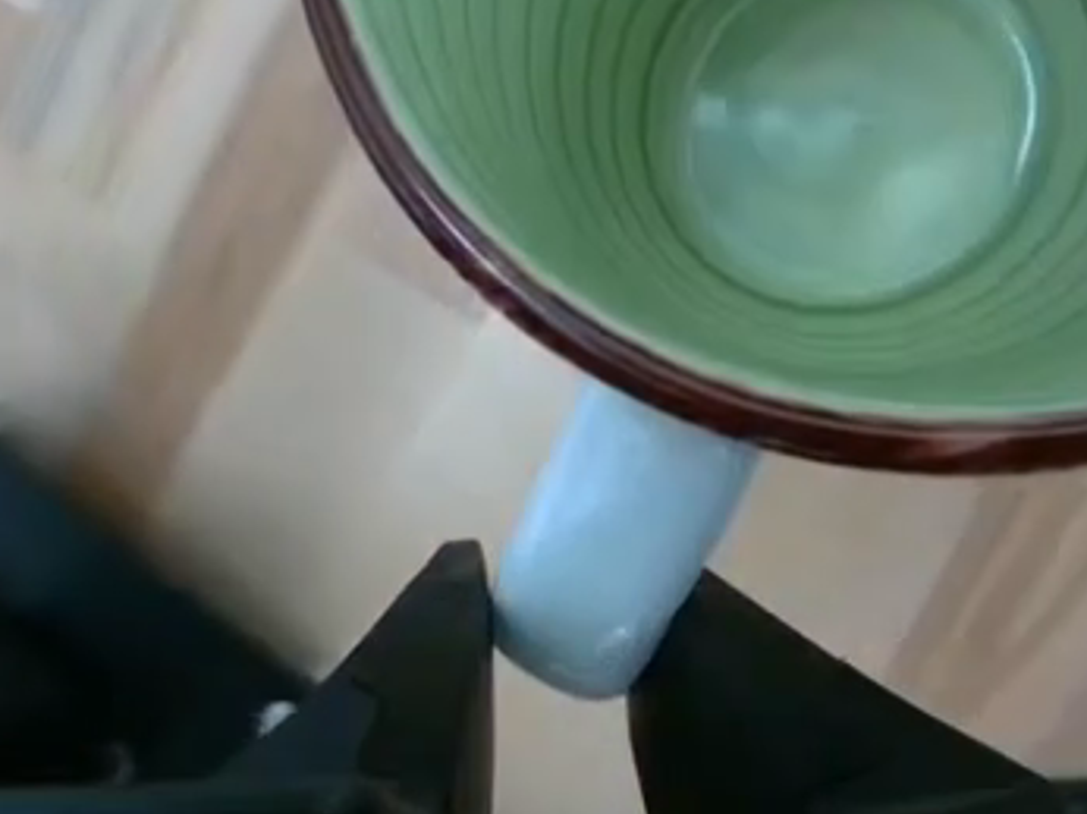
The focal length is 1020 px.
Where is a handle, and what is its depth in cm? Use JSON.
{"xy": [642, 482], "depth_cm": 8.4}
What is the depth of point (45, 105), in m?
0.237
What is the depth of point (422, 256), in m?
0.212
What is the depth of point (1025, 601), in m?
0.181
